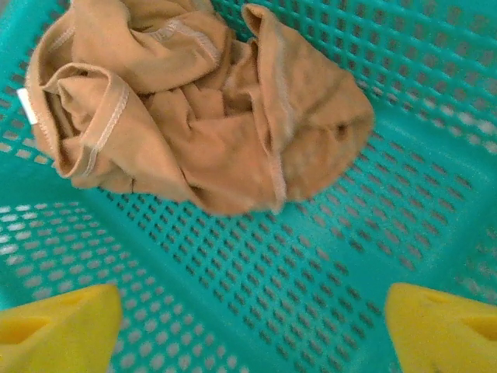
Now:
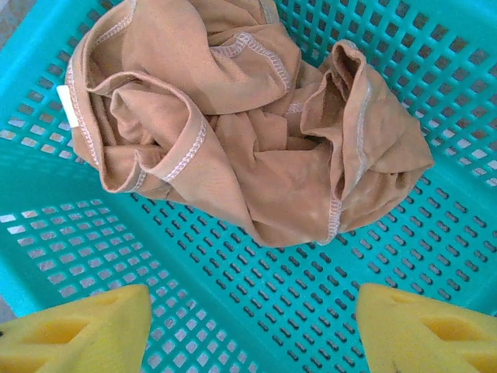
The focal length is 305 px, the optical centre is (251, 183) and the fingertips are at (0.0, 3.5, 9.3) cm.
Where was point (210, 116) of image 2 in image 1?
[146, 95]
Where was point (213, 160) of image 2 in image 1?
[139, 126]
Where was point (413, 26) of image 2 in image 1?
out of view
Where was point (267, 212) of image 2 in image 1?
[207, 178]
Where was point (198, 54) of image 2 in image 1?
[121, 36]
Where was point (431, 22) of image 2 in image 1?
out of view
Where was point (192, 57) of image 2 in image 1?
[117, 40]
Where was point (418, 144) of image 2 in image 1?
[352, 95]
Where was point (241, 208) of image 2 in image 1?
[177, 174]
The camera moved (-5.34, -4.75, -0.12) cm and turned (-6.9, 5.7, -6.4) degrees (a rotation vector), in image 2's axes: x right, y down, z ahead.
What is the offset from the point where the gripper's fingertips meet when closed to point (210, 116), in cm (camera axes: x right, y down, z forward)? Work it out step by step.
In image 1: (146, 95)
Lens distortion: small
Without the rotation = (146, 95) rotated by (6.9, -5.7, 6.4) degrees = (119, 35)
Disparity in x = 119 − 210 = -91 px
Pixels from centre = 119 − 251 = -132 px
Depth = (focal length × move right − pixels from centre × move ahead) ÷ disparity = (305 × (-5.34) − (-132) × (-0.12)) ÷ (-91) = (-1628.7 − 15.84) ÷ (-91) = -1644.54 ÷ (-91) = 18.1 cm
Right of the camera = (x − centre x) × depth ÷ focal length = (210 − 251) × 18.1 ÷ 305 = -2.4 cm
Down from the camera = (y − centre y) × depth ÷ focal length = (116 − 183) × 18.1 ÷ 305 = -4.0 cm
Offset = (right, down, depth) − fingertips = (-2.4, -4.0, 18.1) − (0.0, 3.5, 9.3) = (-2.4, -7.5, 8.8) cm
Between the fingers? no
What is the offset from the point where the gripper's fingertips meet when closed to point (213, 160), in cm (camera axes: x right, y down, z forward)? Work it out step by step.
In image 1: (139, 126)
Lens distortion: small
Without the rotation = (139, 126) rotated by (6.9, -5.7, 6.4) degrees = (109, 69)
Disparity in x = 109 − 213 = -104 px
Pixels from centre = 109 − 251 = -142 px
Depth = (focal length × move right − pixels from centre × move ahead) ÷ disparity = (305 × (-5.34) − (-142) × (-0.12)) ÷ (-104) = (-1628.7 − 17.04) ÷ (-104) = -1645.74 ÷ (-104) = 15.8 cm
Right of the camera = (x − centre x) × depth ÷ focal length = (213 − 251) × 15.8 ÷ 305 = -2.0 cm
Down from the camera = (y − centre y) × depth ÷ focal length = (160 − 183) × 15.8 ÷ 305 = -1.2 cm
Offset = (right, down, depth) − fingertips = (-2.0, -1.2, 15.8) − (0.0, 3.5, 9.3) = (-2.0, -4.7, 6.5) cm
Between the fingers? no
